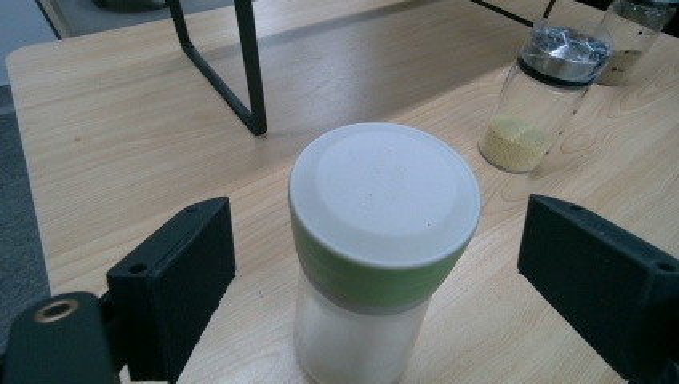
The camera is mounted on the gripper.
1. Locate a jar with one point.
(x=383, y=247)
